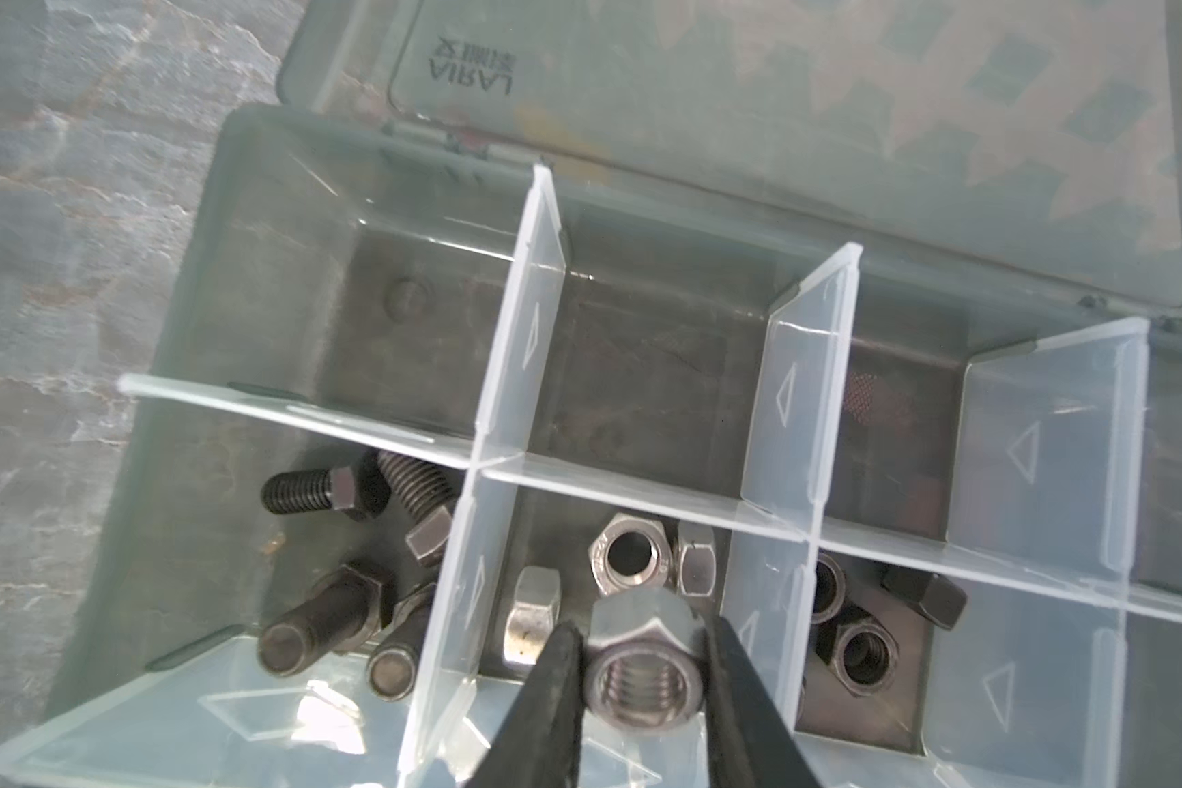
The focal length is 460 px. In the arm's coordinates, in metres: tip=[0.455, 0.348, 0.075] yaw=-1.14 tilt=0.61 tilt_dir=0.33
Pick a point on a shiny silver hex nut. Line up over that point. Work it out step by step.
Shiny silver hex nut: pixel (693, 555)
Spot straight below the gripper: (638, 654)
Offset right in the picture ~ 0.018 m
Offset up in the picture ~ 0.011 m
Picture right, in the arm's axes = (cos(yaw), sin(yaw)) = (cos(-1.14), sin(-1.14)) = (0.418, -0.909)
Picture up, in the arm's axes = (-sin(yaw), cos(yaw)) = (0.909, 0.418)
Move = offset right * picture right + offset up * picture up = 0.018 * (0.418, -0.909) + 0.011 * (0.909, 0.418) = (0.018, -0.012) m
Target = tip + move = (0.455, 0.348) + (0.018, -0.012) = (0.473, 0.336) m
Length of the move = sqrt(0.018**2 + (-0.012)**2) = 0.022 m
Lined up before the move (within 0.02 m)? 0.022 >= 0.02, so no
